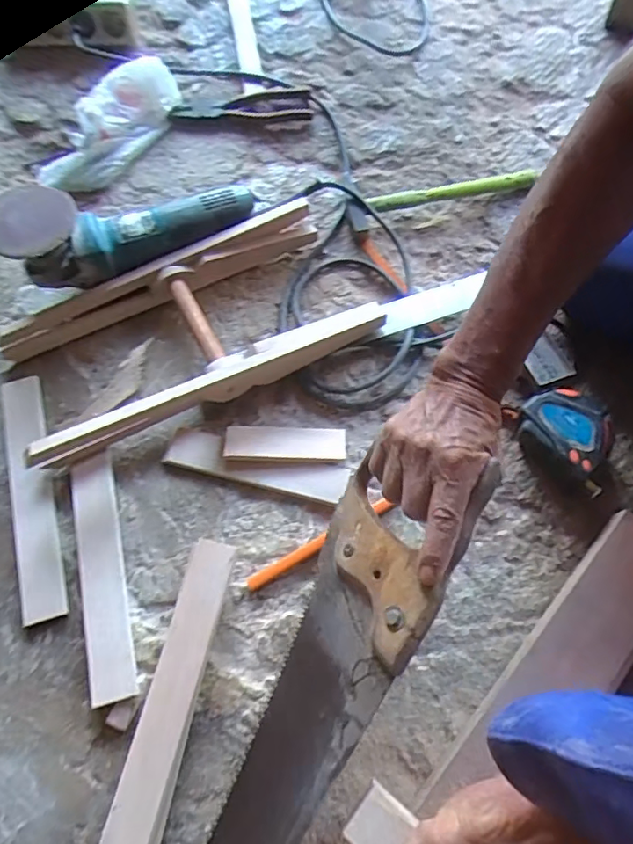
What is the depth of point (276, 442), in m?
0.53
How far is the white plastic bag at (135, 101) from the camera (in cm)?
72.0
